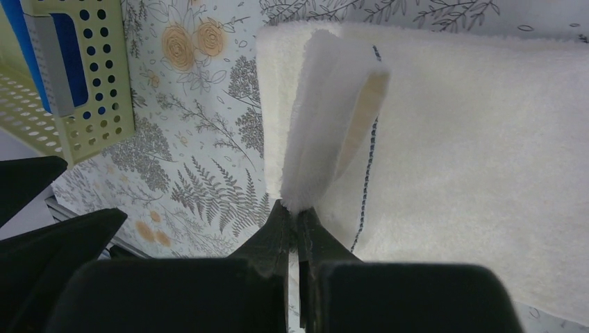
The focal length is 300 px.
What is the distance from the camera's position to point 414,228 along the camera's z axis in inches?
9.16

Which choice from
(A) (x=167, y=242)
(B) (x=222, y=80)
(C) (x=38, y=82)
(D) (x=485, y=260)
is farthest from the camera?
(A) (x=167, y=242)

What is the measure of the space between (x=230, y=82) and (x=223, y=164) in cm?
8.8

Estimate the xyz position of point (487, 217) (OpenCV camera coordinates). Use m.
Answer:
(0.129, 0.032, 0.203)

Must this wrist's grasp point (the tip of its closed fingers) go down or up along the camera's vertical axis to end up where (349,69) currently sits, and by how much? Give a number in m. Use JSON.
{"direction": "up", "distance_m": 0.060}

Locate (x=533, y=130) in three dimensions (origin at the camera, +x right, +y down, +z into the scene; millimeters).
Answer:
(135, -23, 170)

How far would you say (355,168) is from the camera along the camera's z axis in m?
0.228

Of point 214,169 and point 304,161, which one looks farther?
point 214,169

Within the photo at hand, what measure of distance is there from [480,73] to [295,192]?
0.129 meters

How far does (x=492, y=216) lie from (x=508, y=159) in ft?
0.138

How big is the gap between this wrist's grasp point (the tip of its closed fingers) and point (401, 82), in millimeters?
104

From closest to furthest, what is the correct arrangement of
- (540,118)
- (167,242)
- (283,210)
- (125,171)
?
(283,210) < (540,118) < (125,171) < (167,242)

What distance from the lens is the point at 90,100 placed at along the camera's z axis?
0.283 meters

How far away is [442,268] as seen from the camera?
0.034m

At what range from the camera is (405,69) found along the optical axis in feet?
0.599

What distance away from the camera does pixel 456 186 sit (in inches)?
8.08

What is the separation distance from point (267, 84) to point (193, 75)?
0.095m

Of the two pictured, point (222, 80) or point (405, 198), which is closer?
point (405, 198)

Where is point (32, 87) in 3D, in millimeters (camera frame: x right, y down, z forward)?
(-347, -108, 390)

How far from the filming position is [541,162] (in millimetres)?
175

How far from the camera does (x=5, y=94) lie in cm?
37.3

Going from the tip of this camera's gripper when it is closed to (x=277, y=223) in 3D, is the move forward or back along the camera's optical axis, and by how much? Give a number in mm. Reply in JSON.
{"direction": "back", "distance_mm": 42}

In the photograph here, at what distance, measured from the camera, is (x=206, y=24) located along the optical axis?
24.5 cm

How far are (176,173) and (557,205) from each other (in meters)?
0.344

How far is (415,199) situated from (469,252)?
0.178 feet

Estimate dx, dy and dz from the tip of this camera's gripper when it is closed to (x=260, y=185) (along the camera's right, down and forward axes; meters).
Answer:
(-0.036, -0.002, 0.147)

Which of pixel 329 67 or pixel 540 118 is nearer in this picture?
pixel 329 67
